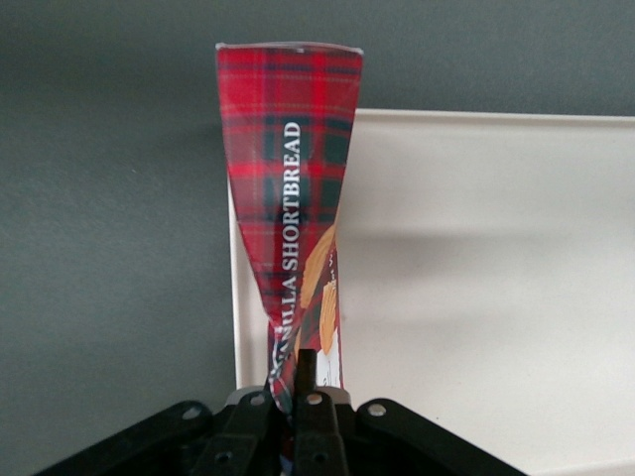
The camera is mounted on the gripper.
Relative to point <266, 416>, point <194, 345> is further back by 13.0cm.
Measured from the camera, point <89, 400> is 22.9cm away.
A string stretched from point <220, 182> to point <238, 350> would measure 10.4cm.
Relative to the camera, point <274, 346> sits at a depth of 11.6cm.
